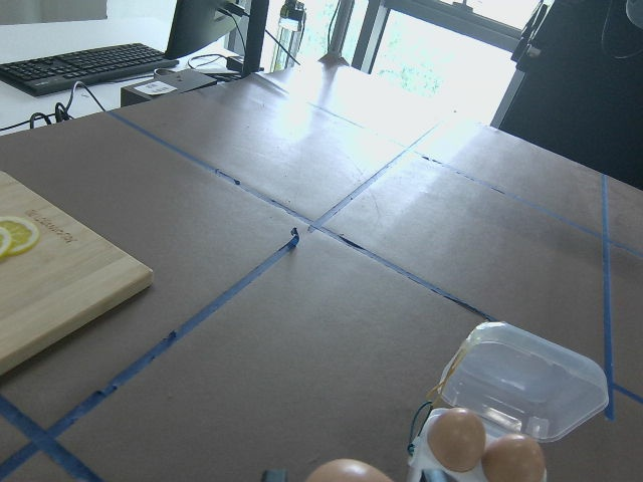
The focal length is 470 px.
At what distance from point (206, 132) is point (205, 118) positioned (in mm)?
53

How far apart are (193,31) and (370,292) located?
2.328 ft

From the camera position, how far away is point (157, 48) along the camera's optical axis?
1.304 metres

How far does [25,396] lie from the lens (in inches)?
13.65

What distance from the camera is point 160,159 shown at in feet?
2.220

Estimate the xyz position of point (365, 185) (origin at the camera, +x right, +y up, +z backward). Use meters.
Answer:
(0.072, 0.097, -0.777)

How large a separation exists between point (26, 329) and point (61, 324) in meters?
0.025

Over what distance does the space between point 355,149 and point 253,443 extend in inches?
25.12

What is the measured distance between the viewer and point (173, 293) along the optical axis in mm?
470

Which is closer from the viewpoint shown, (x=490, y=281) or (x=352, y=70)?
(x=490, y=281)

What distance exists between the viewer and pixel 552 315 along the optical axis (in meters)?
0.609

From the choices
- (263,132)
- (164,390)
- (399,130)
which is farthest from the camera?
(399,130)

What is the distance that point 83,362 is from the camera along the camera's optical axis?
0.382m

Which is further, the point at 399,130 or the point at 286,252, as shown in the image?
the point at 399,130

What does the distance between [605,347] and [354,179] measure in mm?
434

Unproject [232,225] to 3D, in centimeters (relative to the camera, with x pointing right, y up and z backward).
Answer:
(-11.3, 2.3, -58.9)

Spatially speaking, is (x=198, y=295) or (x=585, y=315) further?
(x=585, y=315)

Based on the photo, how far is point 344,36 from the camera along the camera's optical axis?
52.49 inches

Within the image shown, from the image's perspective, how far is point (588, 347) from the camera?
0.572 metres

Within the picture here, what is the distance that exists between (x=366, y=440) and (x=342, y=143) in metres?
0.623

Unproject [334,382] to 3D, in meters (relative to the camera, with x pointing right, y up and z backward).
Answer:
(0.011, -0.127, -0.431)

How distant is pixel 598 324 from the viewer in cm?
61.9

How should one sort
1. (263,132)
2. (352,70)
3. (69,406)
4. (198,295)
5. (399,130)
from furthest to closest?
(352,70) > (399,130) > (263,132) > (198,295) > (69,406)
